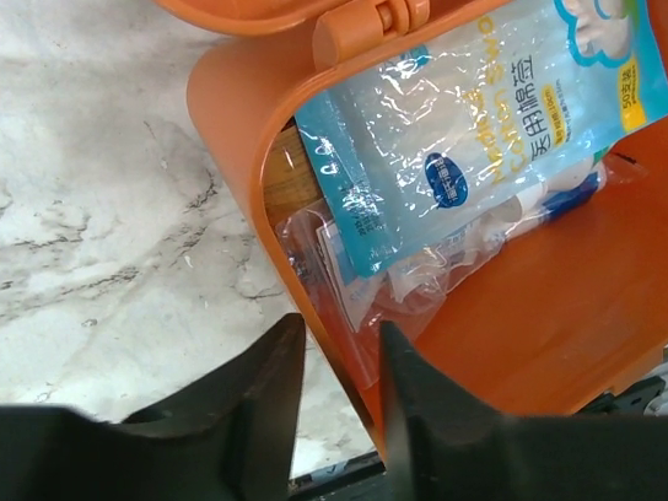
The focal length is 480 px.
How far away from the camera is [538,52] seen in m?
0.190

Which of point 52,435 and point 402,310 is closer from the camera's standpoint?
point 52,435

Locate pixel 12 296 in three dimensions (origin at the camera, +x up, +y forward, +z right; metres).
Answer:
(-0.019, 0.203, -0.132)

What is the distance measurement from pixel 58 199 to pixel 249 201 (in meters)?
0.137

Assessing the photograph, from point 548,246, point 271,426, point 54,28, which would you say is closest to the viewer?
point 271,426

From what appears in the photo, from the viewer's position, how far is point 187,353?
0.247 metres

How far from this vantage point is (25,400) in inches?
8.78

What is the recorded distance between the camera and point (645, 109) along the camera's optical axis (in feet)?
0.722

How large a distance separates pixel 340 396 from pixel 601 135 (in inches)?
8.14

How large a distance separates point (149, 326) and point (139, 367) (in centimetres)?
2.4

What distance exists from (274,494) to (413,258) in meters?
0.133

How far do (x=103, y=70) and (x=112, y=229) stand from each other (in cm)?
6.3

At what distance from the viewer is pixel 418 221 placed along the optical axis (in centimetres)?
19.2

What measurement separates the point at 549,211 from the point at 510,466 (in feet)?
0.829

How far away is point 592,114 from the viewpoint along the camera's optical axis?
209 mm

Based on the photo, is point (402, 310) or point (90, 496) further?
point (402, 310)

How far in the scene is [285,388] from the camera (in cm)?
10.9

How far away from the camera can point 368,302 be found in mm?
207

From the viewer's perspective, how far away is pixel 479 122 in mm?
190

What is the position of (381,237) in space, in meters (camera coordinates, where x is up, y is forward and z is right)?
(0.005, 0.190, 0.019)

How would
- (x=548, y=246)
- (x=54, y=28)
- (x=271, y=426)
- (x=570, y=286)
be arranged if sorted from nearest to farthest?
(x=271, y=426)
(x=54, y=28)
(x=570, y=286)
(x=548, y=246)

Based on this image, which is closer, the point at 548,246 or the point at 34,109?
the point at 34,109

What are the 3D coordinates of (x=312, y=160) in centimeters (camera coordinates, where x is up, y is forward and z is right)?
(3.2, 17.3, -0.7)
